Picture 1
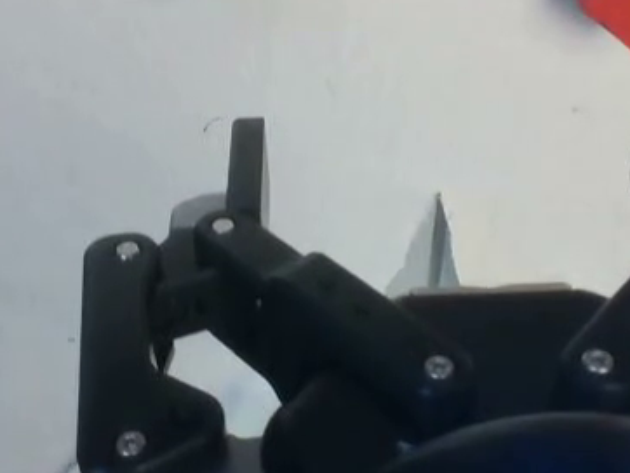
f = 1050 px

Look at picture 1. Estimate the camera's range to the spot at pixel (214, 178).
As far as I can tell, the spot at pixel (214, 178) is 68.7 centimeters from the camera.

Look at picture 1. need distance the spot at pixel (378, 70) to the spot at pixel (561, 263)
distance from the spot at pixel (378, 70) to the spot at pixel (561, 263) is roughly 20.4 centimeters

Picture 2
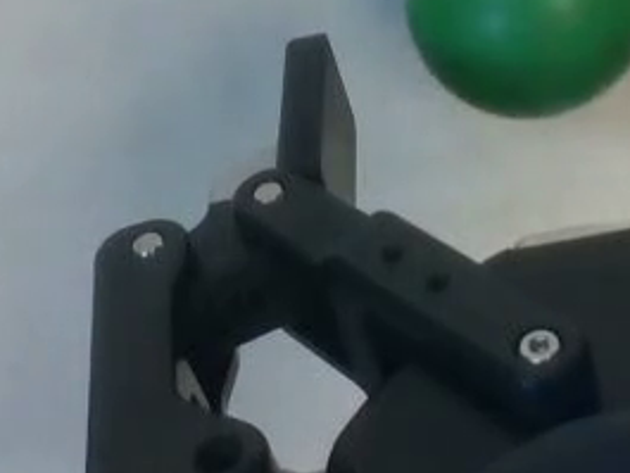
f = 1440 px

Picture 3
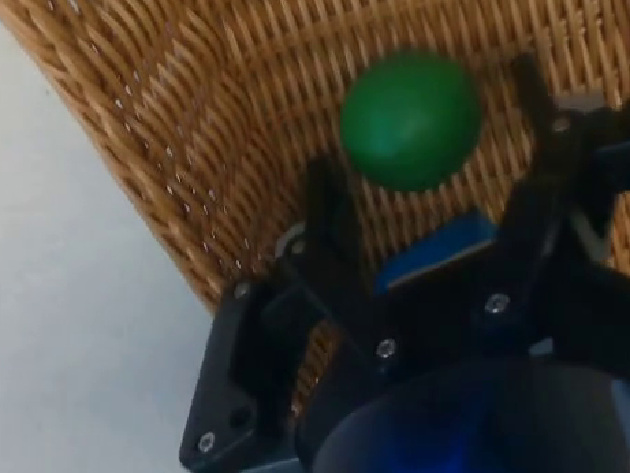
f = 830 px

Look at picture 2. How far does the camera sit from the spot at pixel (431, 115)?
Relative to the camera, the spot at pixel (431, 115) sits at a depth of 29.9 centimeters.

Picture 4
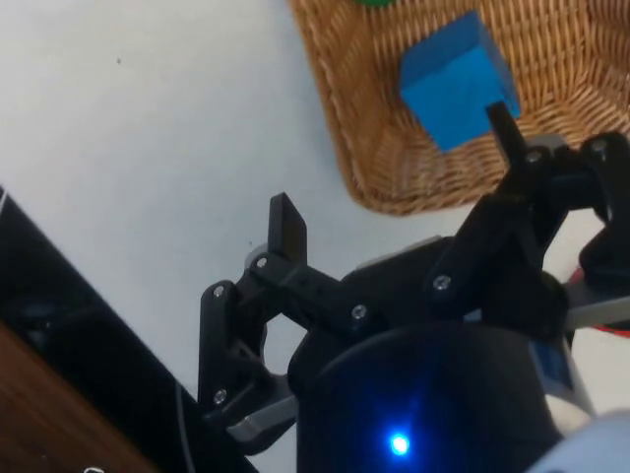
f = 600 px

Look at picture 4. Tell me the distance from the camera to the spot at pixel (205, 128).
The scene depth at the spot at pixel (205, 128) is 45.0 centimeters.

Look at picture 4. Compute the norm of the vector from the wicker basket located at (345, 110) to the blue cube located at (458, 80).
Between the wicker basket located at (345, 110) and the blue cube located at (458, 80), the distance is 6.7 centimeters.

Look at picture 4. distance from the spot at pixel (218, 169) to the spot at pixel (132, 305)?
distance from the spot at pixel (218, 169) to the spot at pixel (132, 305) is roughly 21.0 centimeters

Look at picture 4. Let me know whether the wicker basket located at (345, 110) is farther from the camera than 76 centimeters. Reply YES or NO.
NO

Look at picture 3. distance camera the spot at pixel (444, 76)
The spot at pixel (444, 76) lies at roughly 24.6 centimeters from the camera.

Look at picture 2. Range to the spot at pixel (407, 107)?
Seen from the camera, the spot at pixel (407, 107) lies at a depth of 29.9 centimeters.

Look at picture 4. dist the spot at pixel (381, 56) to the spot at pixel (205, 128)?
The real-world distance between the spot at pixel (381, 56) and the spot at pixel (205, 128) is approximately 14.6 centimeters.

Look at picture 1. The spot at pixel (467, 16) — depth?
Measured from the camera, the spot at pixel (467, 16) is 61.9 centimeters away.

